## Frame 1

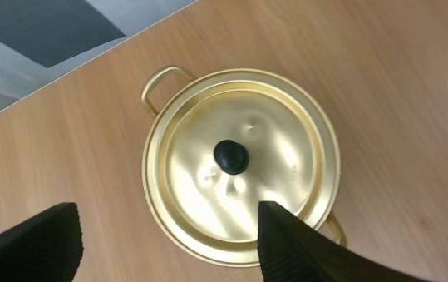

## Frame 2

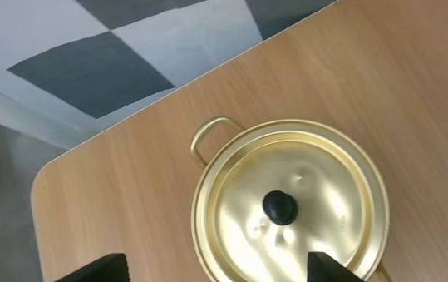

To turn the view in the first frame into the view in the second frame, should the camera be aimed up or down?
Up.
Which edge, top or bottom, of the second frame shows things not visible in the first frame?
Top.
